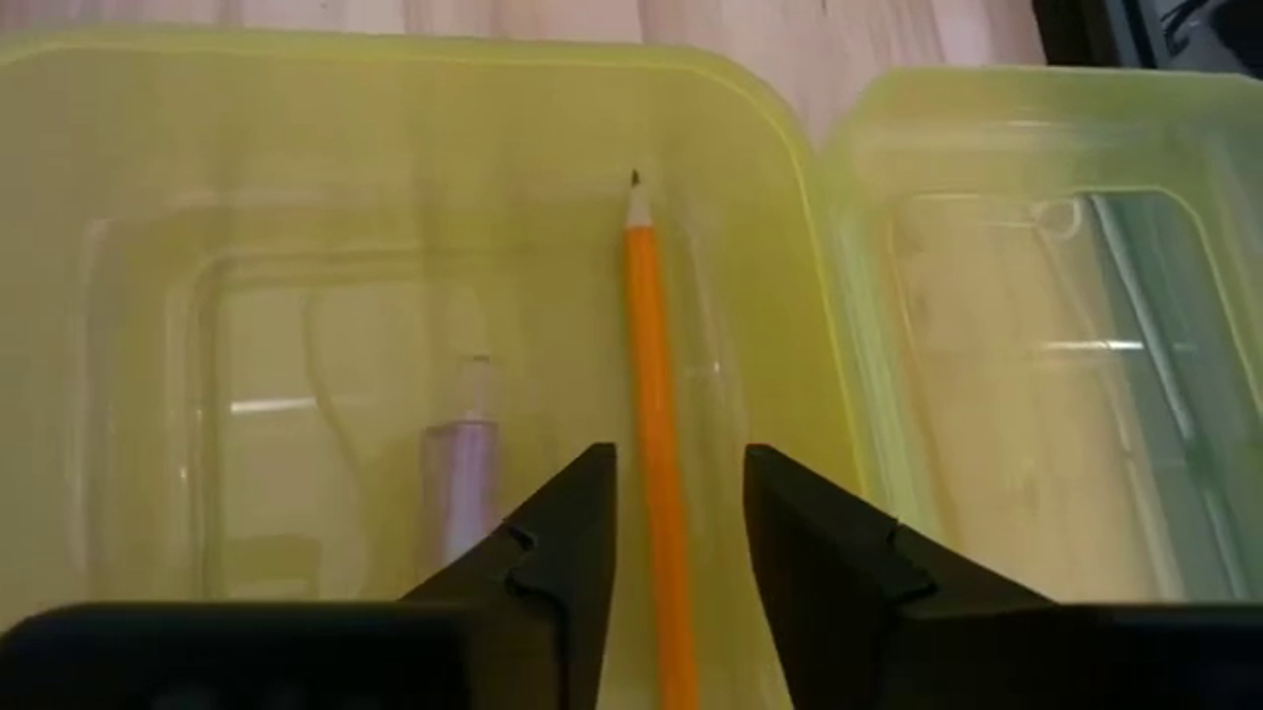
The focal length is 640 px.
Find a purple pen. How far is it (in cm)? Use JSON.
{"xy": [464, 474], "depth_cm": 12.3}
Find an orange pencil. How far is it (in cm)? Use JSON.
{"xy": [646, 338], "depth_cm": 13.4}
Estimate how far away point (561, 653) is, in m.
0.058
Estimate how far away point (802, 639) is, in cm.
8.1
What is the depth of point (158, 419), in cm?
11.3
